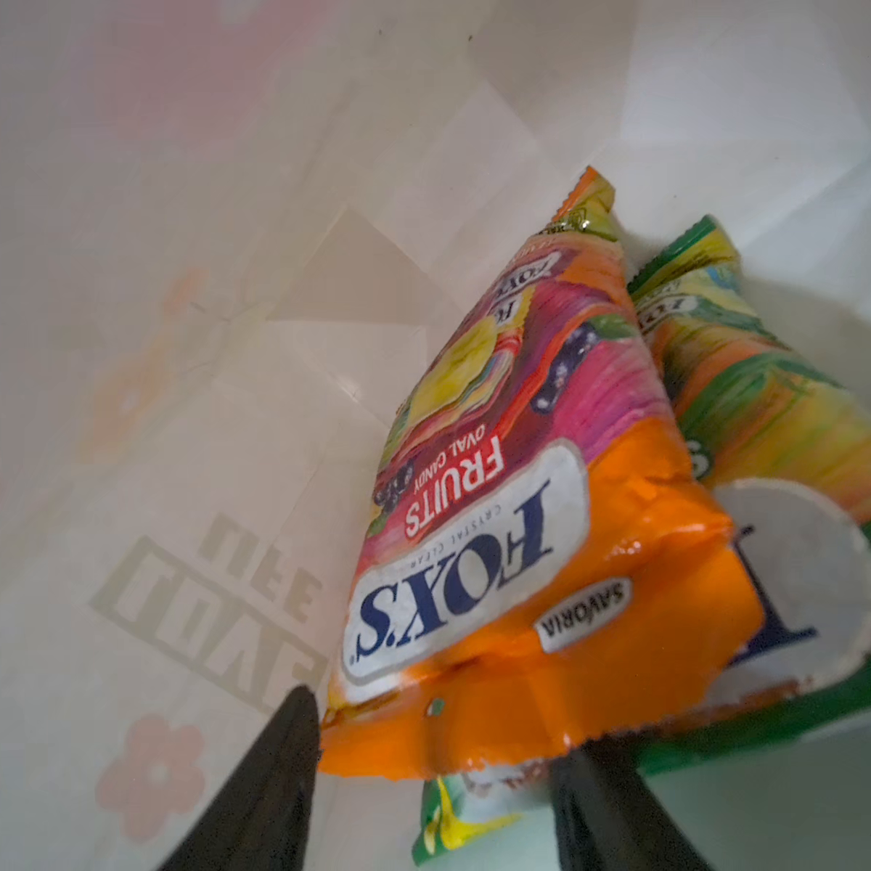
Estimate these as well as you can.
(1) To keep away from the orange packet at x=506, y=543, should the gripper head left or head right?
Solution: Left.
(2) Would the fingertips go beyond being level with the orange packet at x=506, y=543 if the gripper moved 7.5 cm the way it points?
Solution: Yes.
